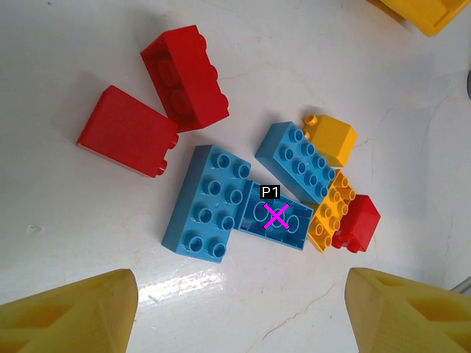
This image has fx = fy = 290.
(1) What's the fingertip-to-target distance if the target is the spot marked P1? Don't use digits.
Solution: eleven centimetres
